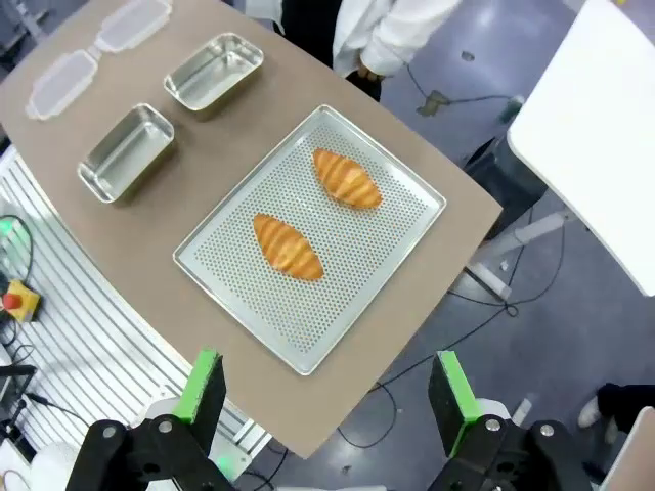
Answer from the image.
Q: Can you estimate how wide the tray at (x=390, y=236) actually is?
A: 40.9 cm.
Q: would the bread at (x=288, y=246) be more than 15 cm across
A: No.
Q: What's the camera depth reading for the containers at (x=126, y=151)?
A: 63.9 cm.
Q: Check the length of the bread at (x=288, y=246).
A: 14.5 cm.
